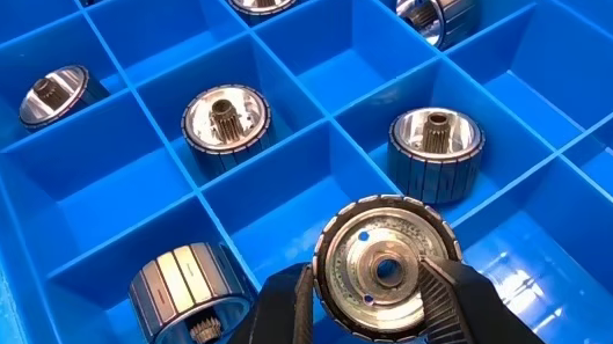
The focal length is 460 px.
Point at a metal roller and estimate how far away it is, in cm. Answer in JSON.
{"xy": [189, 295], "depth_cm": 12.9}
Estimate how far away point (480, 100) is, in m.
0.162
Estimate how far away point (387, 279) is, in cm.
11.4
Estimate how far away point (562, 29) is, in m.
0.175
